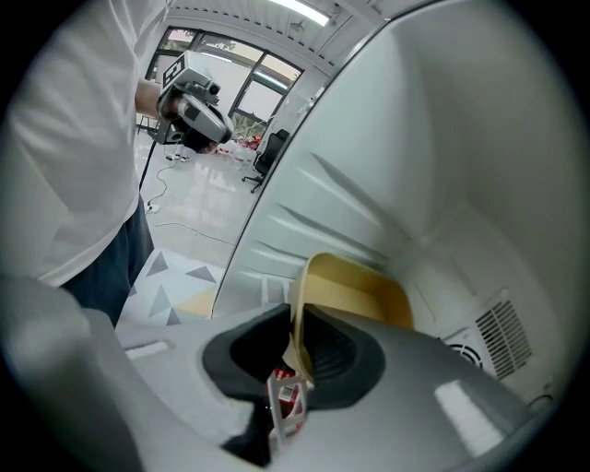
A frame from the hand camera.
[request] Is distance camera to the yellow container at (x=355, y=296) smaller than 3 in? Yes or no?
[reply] no
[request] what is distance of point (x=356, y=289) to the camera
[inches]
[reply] 6.3 in
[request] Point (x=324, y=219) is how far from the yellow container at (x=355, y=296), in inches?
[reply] 4.4 in
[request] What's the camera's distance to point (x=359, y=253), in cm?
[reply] 15.1 cm
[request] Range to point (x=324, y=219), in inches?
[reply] 4.3 in
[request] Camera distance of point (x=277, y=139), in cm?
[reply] 224.0 cm
